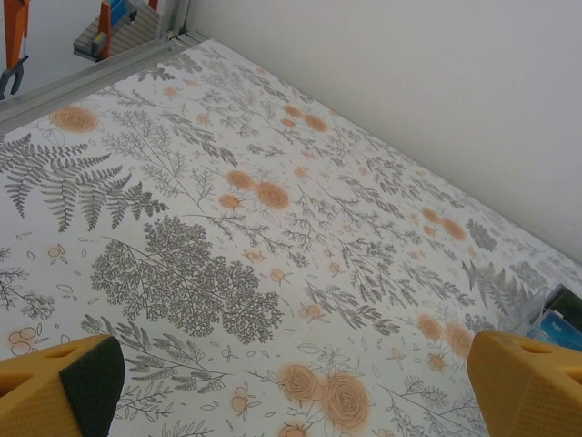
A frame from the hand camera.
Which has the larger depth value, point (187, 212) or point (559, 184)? point (559, 184)
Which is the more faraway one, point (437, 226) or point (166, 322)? point (437, 226)
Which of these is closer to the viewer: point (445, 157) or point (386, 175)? point (386, 175)
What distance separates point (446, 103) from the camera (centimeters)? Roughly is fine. approximately 61 centimetres
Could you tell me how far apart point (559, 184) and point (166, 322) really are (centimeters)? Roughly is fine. approximately 69 centimetres
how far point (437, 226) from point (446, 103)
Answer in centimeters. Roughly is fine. approximately 23 centimetres
